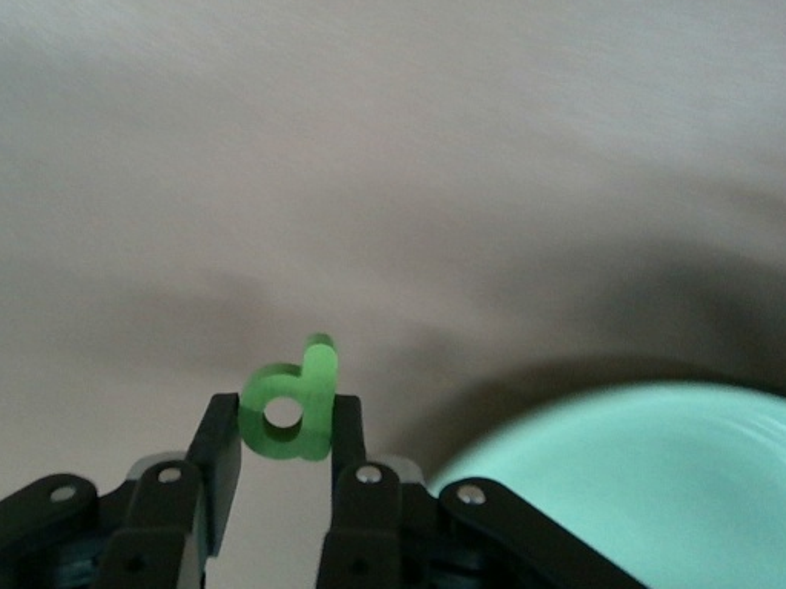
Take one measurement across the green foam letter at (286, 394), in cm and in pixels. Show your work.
Actual size ≈ 2.3 cm
Edge pixels: (242, 391), (334, 399)
Size in pixels = √((334 − 242)² + (399 − 391)²) = 92 px
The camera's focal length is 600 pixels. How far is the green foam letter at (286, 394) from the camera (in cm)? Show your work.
Depth = focal length × actual size / size in pixels = 600 × 2.3 / 92 = 15.0 cm
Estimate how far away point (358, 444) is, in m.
0.135
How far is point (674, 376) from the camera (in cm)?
21.2
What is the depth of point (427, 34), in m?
0.191
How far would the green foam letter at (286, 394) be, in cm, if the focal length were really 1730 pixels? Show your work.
Depth = focal length × actual size / size in pixels = 1730 × 2.3 / 92 = 43.2 cm
